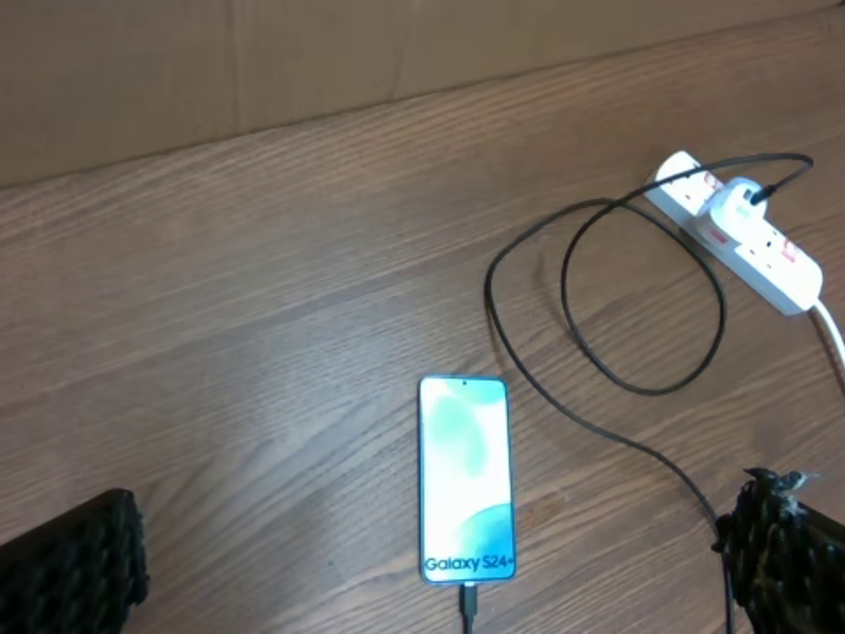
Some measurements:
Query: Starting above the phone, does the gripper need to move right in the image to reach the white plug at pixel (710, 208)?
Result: yes
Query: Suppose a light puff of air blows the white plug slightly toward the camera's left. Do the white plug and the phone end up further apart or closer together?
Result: closer together
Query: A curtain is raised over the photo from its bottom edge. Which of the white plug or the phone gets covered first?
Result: the phone
